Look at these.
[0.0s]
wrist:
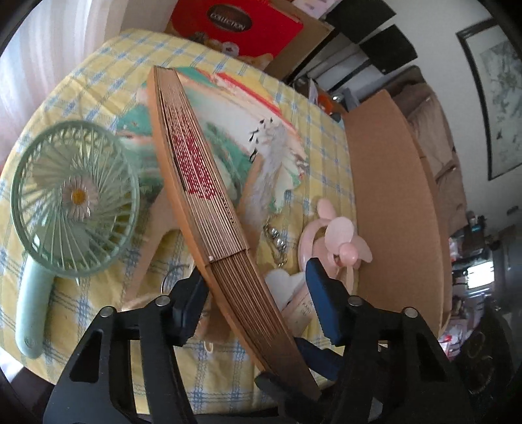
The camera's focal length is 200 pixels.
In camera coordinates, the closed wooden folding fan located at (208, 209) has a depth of 97mm.
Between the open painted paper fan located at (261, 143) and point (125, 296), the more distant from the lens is the open painted paper fan located at (261, 143).
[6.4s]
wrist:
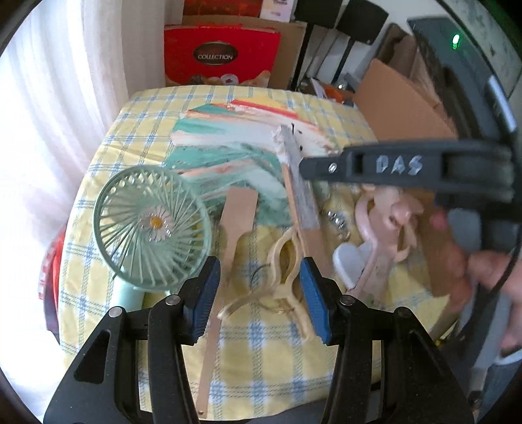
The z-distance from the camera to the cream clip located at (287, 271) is 147mm.
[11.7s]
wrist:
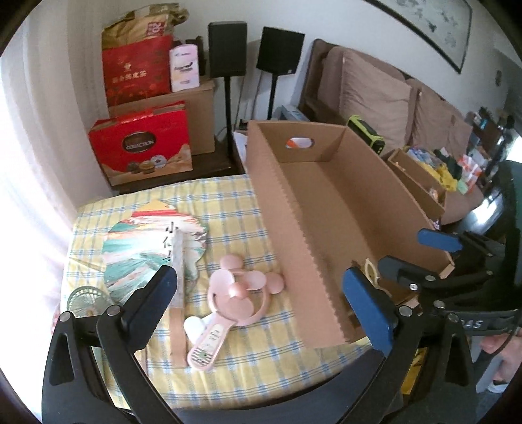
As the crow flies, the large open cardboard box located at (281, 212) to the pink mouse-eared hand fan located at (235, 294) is 120mm.
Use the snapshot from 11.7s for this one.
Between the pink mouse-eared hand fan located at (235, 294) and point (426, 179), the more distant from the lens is point (426, 179).
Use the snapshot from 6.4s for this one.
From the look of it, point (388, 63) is 678mm from the camera.
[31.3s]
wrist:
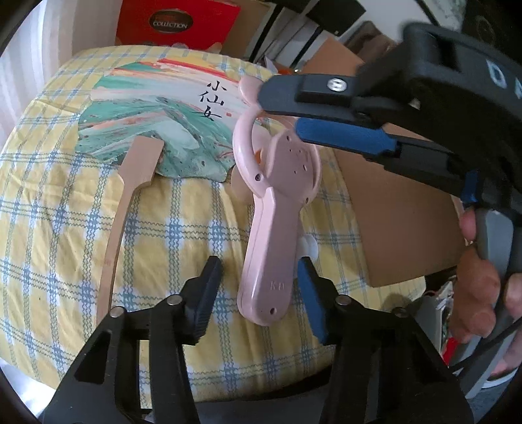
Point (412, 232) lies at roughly 147mm from the camera.
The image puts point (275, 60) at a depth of 849mm.
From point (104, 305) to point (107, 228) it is 49mm.
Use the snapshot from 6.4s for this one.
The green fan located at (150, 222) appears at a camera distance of 110mm.
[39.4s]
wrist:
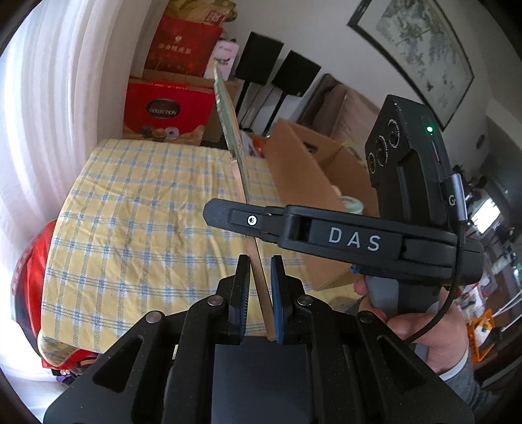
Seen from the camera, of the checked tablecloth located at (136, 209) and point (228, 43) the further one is point (228, 43).
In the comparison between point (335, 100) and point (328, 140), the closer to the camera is point (328, 140).
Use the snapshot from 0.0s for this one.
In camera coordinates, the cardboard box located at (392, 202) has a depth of 220mm.
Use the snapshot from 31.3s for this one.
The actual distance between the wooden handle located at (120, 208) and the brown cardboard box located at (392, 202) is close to 229mm.
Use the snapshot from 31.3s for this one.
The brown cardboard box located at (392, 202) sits 171mm from the camera.
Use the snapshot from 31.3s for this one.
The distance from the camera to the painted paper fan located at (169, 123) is 148mm.
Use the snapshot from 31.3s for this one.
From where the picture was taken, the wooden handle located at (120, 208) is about 105mm away.
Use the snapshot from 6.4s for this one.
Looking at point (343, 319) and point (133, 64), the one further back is point (133, 64).
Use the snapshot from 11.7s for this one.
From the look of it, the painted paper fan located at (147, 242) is 295mm from the camera.
